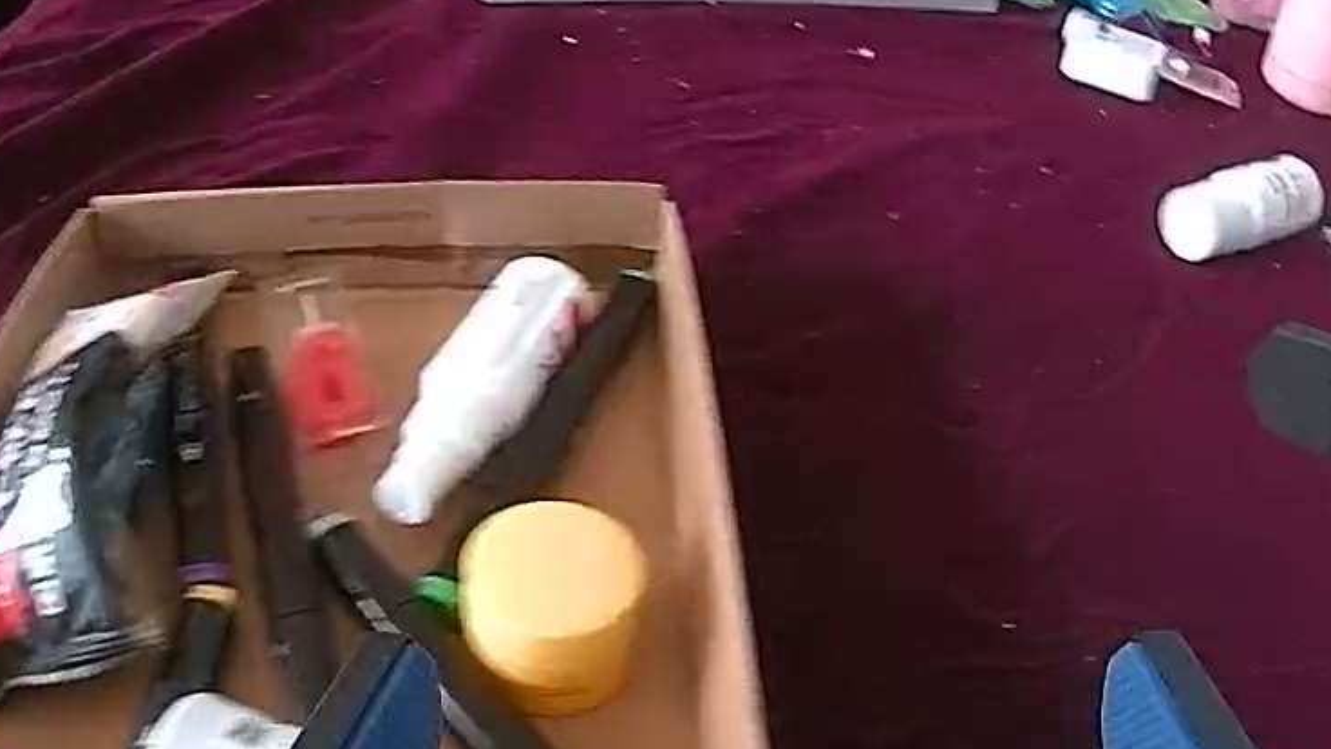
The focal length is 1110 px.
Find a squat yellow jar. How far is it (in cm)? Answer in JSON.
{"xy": [556, 605], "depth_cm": 22.5}
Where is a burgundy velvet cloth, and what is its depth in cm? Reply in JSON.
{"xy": [937, 409], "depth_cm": 33.7}
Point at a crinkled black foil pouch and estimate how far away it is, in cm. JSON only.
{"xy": [60, 516], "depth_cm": 21.1}
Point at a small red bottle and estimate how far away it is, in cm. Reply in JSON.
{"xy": [330, 384], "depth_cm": 29.8}
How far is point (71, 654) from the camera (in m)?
0.21
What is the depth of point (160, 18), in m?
0.49
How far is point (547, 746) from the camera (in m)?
0.22
